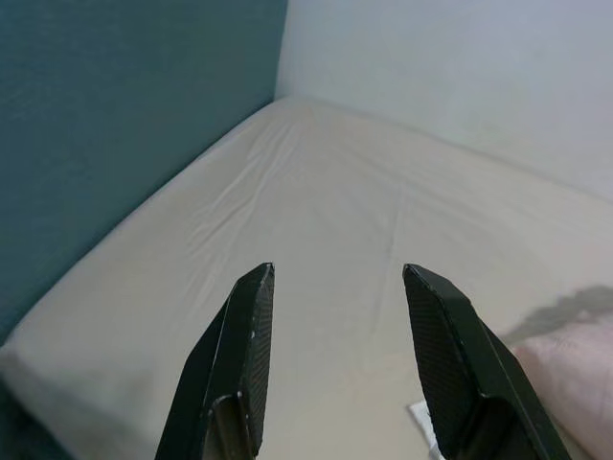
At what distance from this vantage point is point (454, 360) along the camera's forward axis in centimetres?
7.6

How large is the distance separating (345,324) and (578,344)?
9.90 inches

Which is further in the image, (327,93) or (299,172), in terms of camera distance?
(327,93)

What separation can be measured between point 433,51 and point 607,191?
0.510 m

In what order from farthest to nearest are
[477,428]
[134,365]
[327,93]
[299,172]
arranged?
[327,93] > [299,172] > [134,365] > [477,428]

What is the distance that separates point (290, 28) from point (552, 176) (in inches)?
27.48

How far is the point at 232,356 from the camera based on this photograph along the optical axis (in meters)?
0.075

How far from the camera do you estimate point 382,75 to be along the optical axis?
2.938ft

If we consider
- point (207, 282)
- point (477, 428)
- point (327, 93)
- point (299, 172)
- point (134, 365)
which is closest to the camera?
point (477, 428)

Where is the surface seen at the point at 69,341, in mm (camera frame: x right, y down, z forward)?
(-264, 130, 433)

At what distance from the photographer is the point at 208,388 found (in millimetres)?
69

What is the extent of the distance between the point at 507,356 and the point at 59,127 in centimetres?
48.0

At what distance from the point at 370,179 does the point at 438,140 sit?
0.255m

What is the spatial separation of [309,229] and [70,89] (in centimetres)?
37.6

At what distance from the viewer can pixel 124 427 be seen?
0.384m

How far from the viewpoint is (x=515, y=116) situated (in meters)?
0.855

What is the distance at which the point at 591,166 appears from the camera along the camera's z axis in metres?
0.863

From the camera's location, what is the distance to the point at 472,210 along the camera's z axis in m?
0.759

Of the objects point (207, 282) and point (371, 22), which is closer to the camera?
point (207, 282)

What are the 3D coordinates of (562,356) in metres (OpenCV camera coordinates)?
(0.257, 0.131, 0.386)

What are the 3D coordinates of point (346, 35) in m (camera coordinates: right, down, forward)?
(0.092, -0.426, 0.873)

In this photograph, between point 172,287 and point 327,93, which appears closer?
point 172,287

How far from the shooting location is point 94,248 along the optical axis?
21.10 inches
